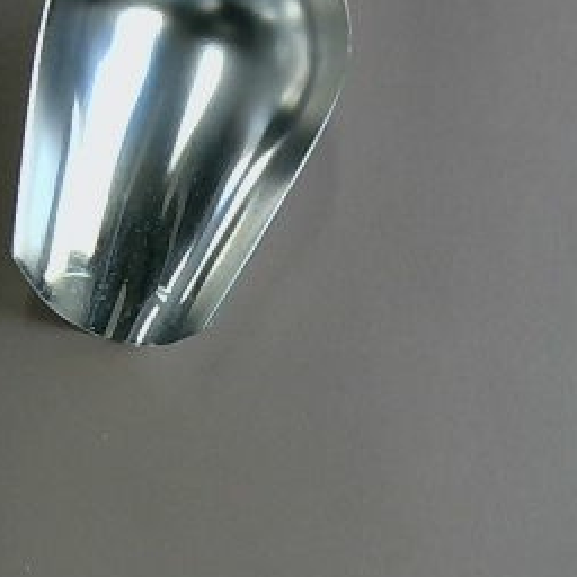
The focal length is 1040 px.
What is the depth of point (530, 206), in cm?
38.0
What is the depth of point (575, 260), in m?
0.380
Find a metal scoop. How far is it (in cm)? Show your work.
Pixel: (190, 61)
Edges: (34, 77), (321, 128)
Size in pixels = √((321 - 34)² + (128 - 77)²) = 291 px
Actual size ≈ 9.4 cm
Depth = focal length × actual size / size in pixels = 1040 × 9.4 / 291 = 33.6 cm
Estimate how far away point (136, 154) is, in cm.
34.8
